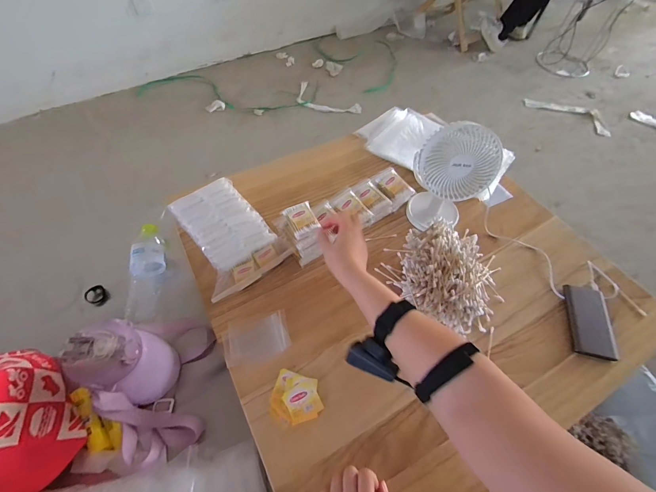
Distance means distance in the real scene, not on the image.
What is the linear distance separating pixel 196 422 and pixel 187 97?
1787 millimetres

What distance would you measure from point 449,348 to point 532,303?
0.353 meters

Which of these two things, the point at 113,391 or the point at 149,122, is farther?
the point at 149,122

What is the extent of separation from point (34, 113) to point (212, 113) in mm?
915

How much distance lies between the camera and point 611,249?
1.447 m

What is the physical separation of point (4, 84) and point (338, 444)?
2.274 m

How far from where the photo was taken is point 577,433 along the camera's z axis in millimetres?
856

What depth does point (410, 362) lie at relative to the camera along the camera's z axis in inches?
14.82

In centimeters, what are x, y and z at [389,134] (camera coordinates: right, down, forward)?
(16.8, -30.2, 84.1)

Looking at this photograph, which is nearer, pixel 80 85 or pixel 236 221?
pixel 236 221

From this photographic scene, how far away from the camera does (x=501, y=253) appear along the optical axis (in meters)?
0.653

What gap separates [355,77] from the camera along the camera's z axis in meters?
2.140

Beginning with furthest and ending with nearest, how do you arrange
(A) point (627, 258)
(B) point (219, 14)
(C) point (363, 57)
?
(C) point (363, 57), (B) point (219, 14), (A) point (627, 258)

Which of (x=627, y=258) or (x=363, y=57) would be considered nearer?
(x=627, y=258)

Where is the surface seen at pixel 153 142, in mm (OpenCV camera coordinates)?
(-894, -532, 1598)

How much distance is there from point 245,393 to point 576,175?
1.814 m

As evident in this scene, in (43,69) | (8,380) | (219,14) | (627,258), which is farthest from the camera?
(219,14)

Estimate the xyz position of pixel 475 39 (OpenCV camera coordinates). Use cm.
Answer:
(108.9, -152.9, 230.2)

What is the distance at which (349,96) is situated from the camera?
1862 mm

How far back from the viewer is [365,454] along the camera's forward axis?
0.455 metres

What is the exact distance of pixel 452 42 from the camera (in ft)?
7.753

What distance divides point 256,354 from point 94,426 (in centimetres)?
27.1

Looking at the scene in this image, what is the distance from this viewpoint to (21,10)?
150.0 centimetres
